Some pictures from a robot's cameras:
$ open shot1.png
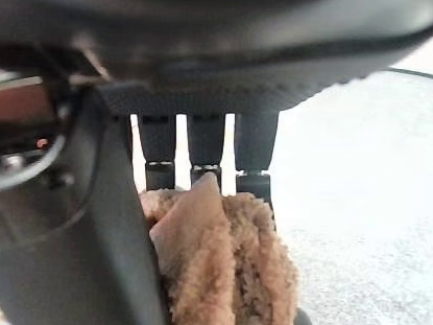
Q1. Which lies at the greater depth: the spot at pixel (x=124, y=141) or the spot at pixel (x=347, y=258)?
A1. The spot at pixel (x=347, y=258).

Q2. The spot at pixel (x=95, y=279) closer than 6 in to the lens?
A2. Yes.

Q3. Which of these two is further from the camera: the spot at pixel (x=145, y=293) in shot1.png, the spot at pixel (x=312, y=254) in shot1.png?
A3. The spot at pixel (x=312, y=254) in shot1.png.

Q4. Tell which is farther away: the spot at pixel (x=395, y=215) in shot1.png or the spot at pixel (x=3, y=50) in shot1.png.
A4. The spot at pixel (x=395, y=215) in shot1.png.

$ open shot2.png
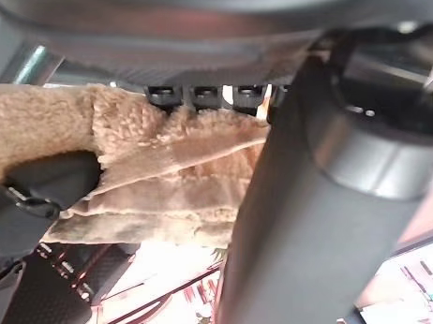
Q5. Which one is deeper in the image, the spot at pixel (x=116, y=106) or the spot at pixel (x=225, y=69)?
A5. The spot at pixel (x=116, y=106).

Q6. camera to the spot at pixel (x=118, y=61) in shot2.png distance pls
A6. 2.5 in.

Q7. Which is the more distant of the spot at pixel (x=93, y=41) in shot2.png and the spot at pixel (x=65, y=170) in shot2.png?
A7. The spot at pixel (x=65, y=170) in shot2.png.

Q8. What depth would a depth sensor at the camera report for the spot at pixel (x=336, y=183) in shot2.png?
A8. 2.0 in.

